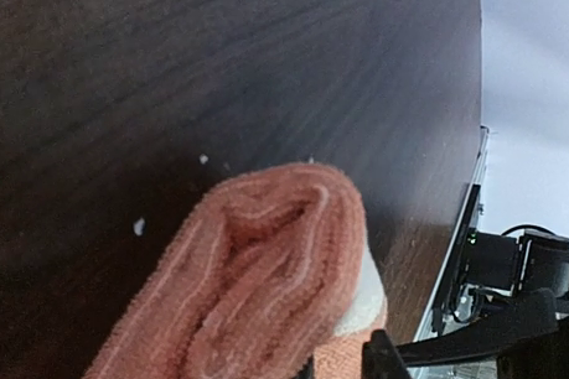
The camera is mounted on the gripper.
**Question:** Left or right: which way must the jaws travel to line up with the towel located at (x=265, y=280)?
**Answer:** The answer is left.

